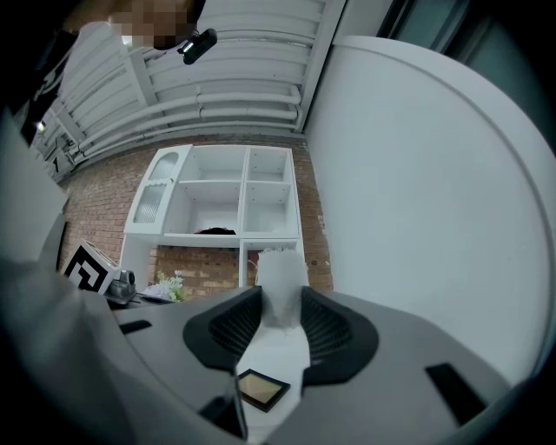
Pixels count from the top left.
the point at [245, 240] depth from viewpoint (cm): 58.9
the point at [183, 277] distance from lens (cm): 73.0
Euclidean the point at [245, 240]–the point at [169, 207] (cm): 46.4
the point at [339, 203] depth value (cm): 82.5
